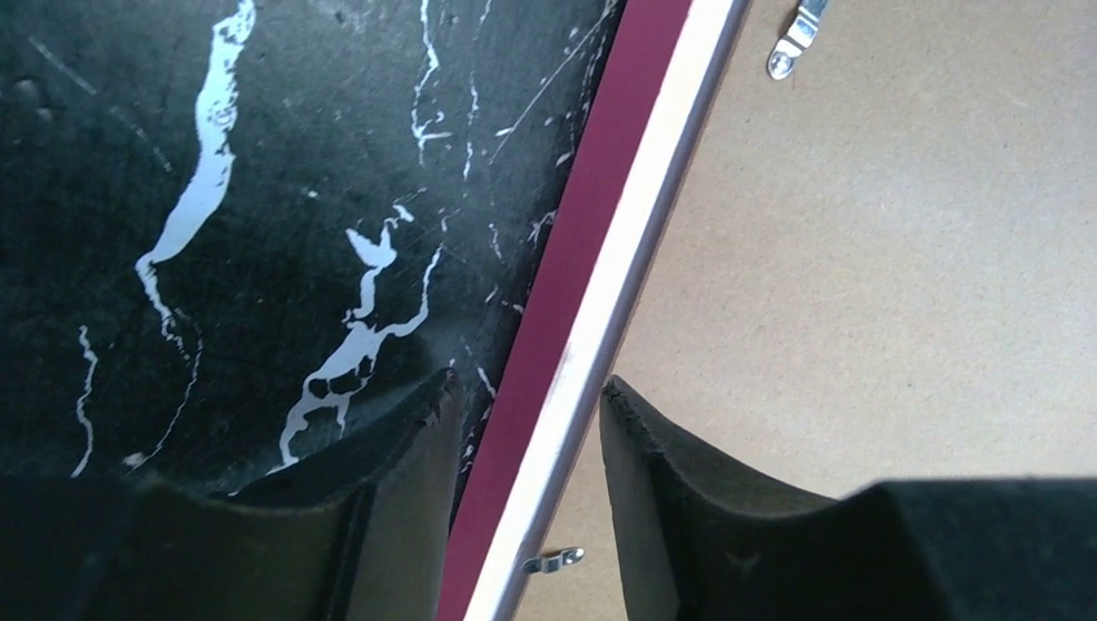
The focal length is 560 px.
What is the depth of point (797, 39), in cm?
15.1
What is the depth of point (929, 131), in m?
0.175
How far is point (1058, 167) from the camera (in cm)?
19.4
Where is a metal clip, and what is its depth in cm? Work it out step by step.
Location: (546, 563)
Opposite edges: (524, 571), (583, 553)
Size in pixels = √((583 − 524)² + (571 − 553)²) = 62 px
Real size ≈ 2.3 cm
Depth = focal length × real size ÷ size in pixels = 560 × 2.3 ÷ 62 = 20.8 cm
